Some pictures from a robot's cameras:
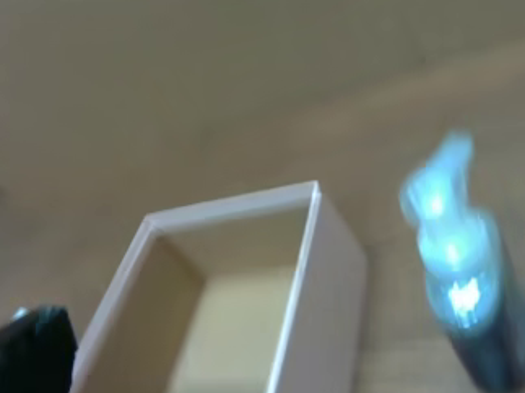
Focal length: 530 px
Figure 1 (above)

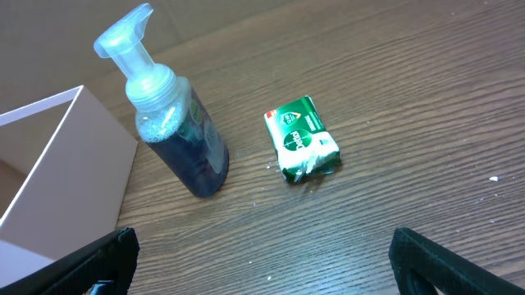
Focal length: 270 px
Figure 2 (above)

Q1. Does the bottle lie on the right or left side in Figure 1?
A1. right

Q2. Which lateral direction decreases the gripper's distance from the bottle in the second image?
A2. left

